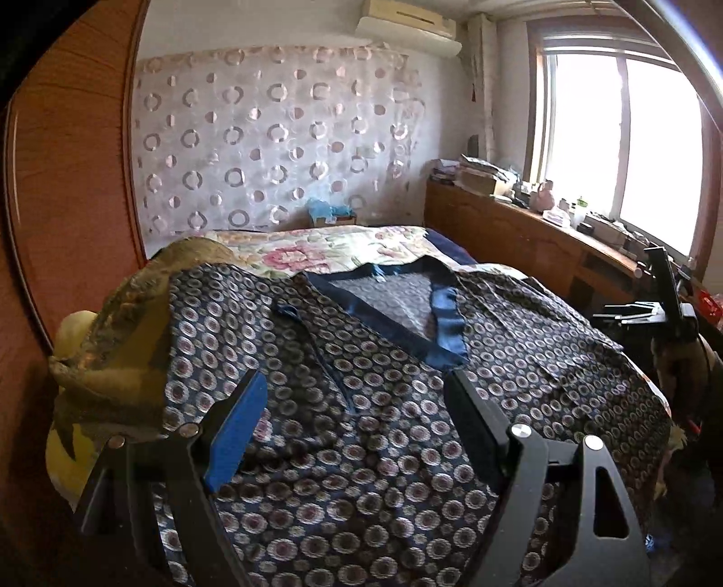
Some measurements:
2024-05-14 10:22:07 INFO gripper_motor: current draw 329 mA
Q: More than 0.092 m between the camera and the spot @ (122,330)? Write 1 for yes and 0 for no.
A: 1
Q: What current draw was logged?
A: The logged current draw was 329 mA.
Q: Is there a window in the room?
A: Yes, on the right.
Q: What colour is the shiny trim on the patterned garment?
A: Blue
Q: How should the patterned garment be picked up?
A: Pinch a fold of the fabric gently and lift slowly so it doesn't snag or tear.
